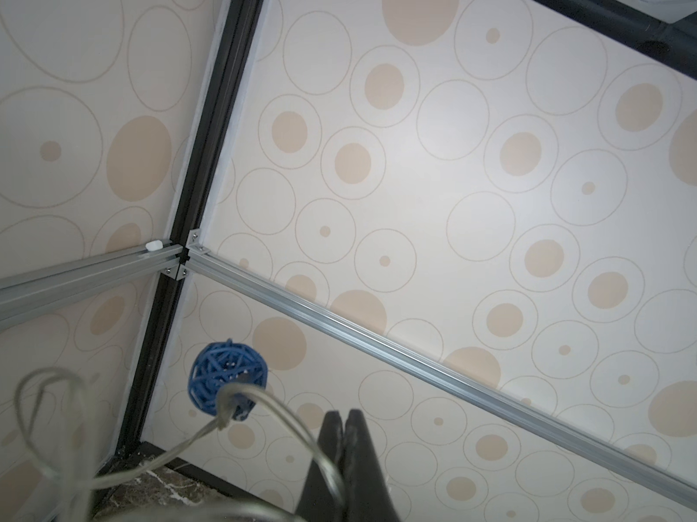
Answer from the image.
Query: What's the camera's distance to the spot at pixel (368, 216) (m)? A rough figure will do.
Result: About 0.48 m.
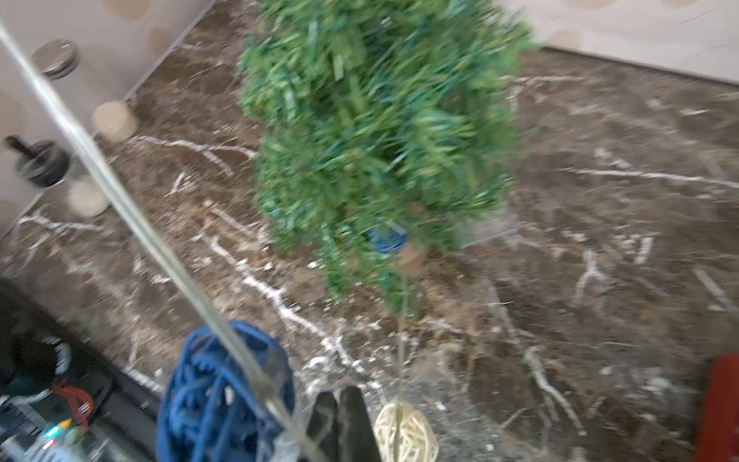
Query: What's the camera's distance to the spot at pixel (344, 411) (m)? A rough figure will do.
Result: About 0.08 m.
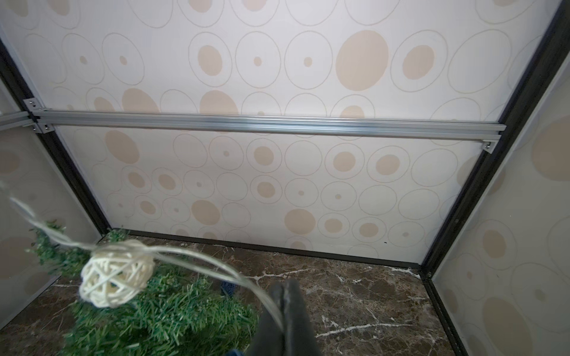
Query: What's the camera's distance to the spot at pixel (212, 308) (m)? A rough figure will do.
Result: About 0.24 m.
